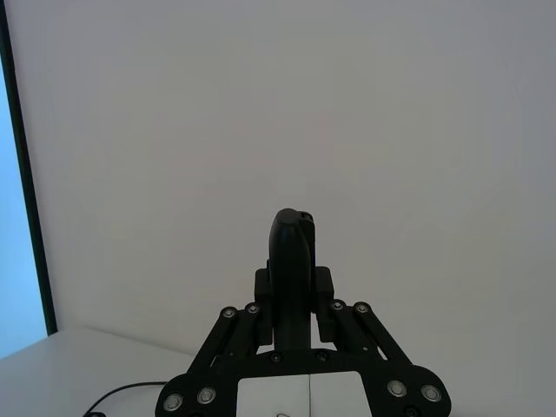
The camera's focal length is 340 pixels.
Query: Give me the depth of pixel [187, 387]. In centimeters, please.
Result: 10.3
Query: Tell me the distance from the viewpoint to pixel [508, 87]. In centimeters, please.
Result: 39.0
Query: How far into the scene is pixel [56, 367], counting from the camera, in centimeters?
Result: 62.6
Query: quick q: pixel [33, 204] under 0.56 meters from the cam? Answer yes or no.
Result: No
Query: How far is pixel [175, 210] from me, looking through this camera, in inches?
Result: 24.3
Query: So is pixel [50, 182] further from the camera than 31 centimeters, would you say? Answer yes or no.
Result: Yes
